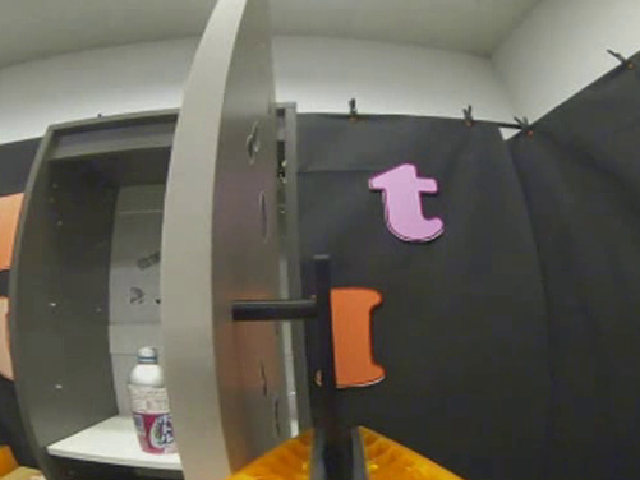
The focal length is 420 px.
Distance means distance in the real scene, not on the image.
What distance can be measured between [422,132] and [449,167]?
14.6 cm

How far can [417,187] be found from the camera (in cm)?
102.4

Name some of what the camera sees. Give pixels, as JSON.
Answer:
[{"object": "door handle", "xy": [321, 368]}]

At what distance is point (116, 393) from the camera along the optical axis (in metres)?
0.38

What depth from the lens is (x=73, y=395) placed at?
0.982 feet

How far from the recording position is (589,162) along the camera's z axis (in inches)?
32.97

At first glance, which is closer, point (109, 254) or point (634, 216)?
point (109, 254)

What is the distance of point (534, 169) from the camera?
104.6 centimetres

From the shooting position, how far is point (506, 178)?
105.2 centimetres

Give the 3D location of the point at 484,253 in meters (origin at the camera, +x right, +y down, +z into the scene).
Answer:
(0.419, 0.033, 0.978)

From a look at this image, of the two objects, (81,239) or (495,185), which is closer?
(81,239)

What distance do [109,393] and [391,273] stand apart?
70.0 cm

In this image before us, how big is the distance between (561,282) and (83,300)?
1020 millimetres

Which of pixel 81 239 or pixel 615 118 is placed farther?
pixel 615 118

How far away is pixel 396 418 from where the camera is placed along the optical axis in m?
0.83

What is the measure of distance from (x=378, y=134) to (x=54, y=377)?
1011mm

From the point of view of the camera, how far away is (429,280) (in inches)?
37.12

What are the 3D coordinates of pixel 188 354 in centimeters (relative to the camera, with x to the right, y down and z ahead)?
(-3.4, 3.3, 9.7)
